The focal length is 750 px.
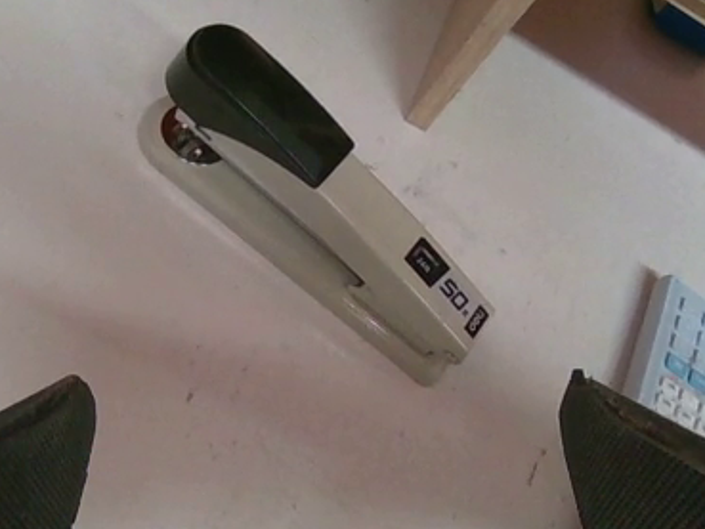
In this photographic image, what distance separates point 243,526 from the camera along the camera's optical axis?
0.799 ft

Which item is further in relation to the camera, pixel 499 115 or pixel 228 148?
pixel 499 115

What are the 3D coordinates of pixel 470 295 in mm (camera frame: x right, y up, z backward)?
(43, -11, -273)

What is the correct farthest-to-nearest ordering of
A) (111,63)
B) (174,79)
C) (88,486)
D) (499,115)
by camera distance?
(499,115) > (111,63) > (174,79) > (88,486)

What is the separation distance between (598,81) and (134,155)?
25.6 cm

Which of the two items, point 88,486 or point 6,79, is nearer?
point 88,486

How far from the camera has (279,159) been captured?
0.250 m

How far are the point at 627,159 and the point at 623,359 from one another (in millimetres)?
114

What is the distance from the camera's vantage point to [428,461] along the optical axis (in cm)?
27.9

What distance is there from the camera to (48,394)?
0.427 ft

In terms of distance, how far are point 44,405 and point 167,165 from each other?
0.169m

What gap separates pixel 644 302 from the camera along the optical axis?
1.169 ft

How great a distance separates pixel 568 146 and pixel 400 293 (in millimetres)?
163

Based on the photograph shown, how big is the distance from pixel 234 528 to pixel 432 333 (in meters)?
0.096

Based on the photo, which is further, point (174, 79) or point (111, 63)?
point (111, 63)

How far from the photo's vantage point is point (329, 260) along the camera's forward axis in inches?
11.10

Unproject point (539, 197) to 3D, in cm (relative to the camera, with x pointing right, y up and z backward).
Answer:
(8.8, 3.1, -35.8)

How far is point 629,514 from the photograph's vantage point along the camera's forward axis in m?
0.111

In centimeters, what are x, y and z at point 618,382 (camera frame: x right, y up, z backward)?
(11.7, -5.2, -33.0)

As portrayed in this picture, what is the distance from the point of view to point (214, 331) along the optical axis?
26.8cm

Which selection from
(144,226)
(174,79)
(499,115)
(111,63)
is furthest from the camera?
(499,115)

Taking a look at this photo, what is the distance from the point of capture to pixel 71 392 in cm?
13.6

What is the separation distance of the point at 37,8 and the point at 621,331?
283 mm
